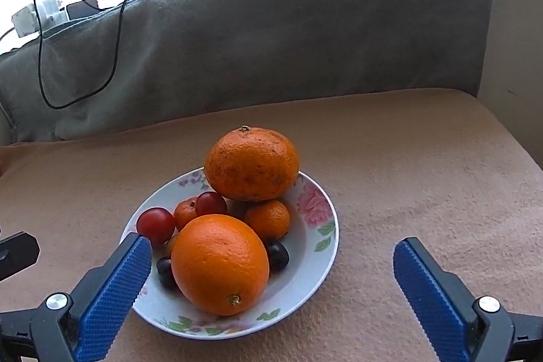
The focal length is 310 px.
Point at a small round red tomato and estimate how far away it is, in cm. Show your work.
Position in the image: (208, 203)
Endpoints: (195, 204), (226, 202)
Size in pixels = √((226 - 195)² + (204 - 202)²) = 31 px
Real size ≈ 2.5 cm
Distance = focal length · real size / size in pixels = 310 · 2.5 / 31 = 25.0 cm
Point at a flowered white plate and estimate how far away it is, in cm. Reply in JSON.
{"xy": [311, 241], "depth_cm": 22.2}
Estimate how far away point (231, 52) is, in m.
0.362
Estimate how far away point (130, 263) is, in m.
0.091
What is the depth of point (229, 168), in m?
0.219
